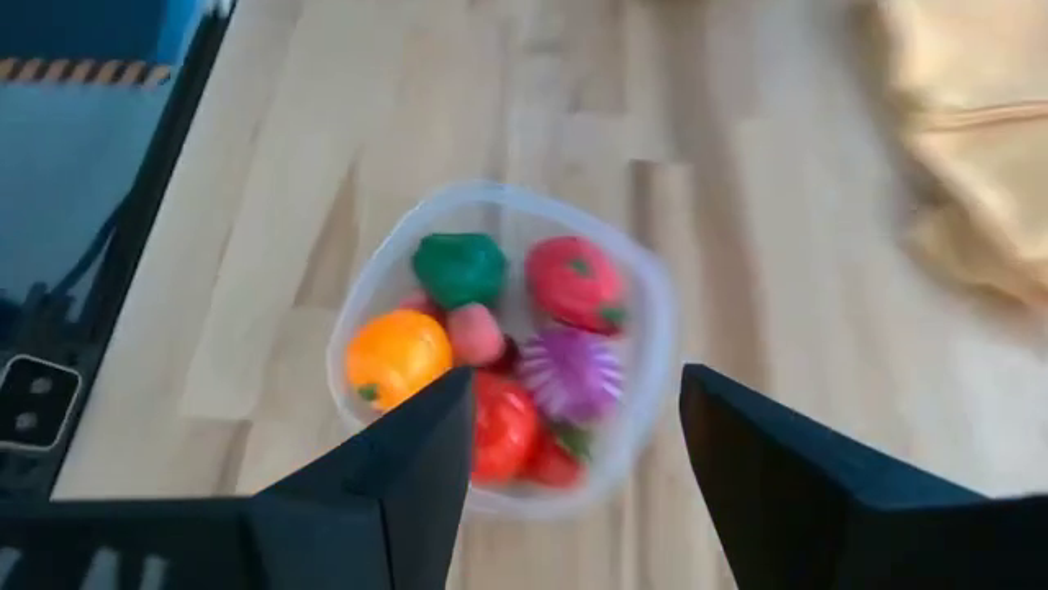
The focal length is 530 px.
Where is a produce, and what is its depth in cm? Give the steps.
Pixel: (493, 351)
Edges: (468, 304), (482, 363)
Size in the image = √((482 − 468)² + (363 − 304)²) = 61 px
Real size ≈ 3.2 cm
Distance from the camera = focal length × real size ÷ size in the image = 530 × 3.2 ÷ 61 = 27.8 cm
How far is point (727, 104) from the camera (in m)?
0.402
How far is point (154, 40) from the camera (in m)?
0.390
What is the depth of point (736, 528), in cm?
8.4
